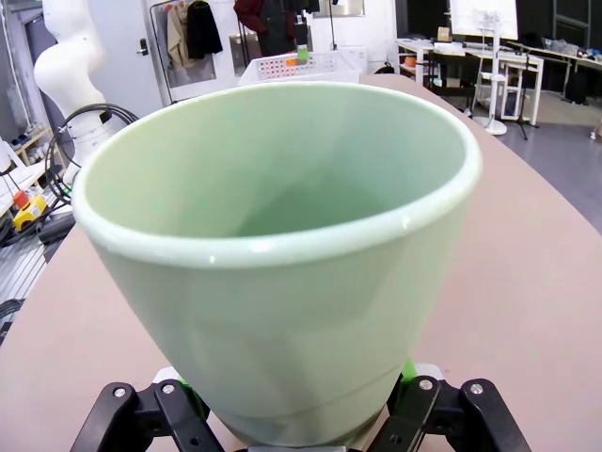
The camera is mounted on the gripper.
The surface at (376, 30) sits 3.44 metres from the camera.
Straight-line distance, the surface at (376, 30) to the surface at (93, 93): 3.77 metres.
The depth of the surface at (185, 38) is 3.15 metres.
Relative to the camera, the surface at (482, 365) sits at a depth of 0.18 metres.
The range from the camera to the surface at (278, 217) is 0.13 metres.
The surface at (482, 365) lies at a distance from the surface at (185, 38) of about 3.98 metres.
